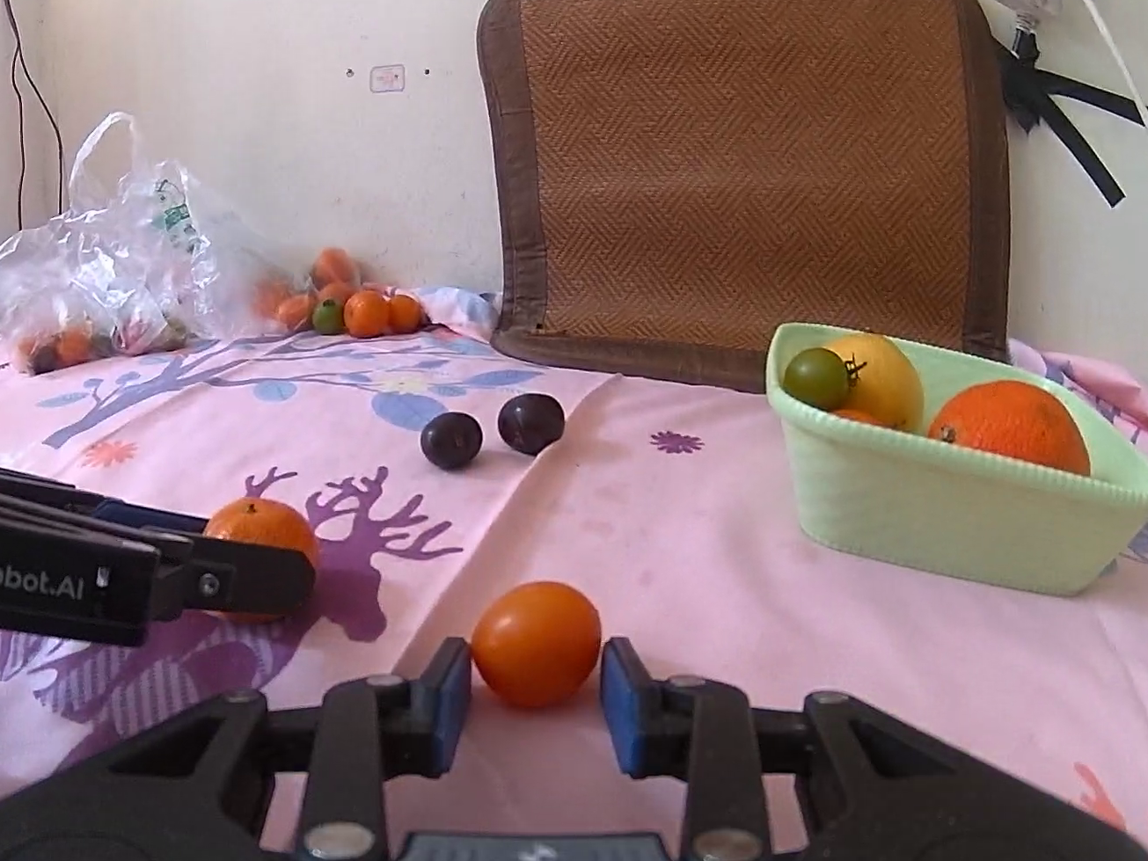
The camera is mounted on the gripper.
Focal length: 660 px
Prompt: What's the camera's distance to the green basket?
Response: Around 0.189 m

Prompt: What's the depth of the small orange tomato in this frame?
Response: Around 0.135 m

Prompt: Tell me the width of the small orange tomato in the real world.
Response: Around 0.029 m

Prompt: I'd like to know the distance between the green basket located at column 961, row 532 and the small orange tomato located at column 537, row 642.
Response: Around 0.156 m

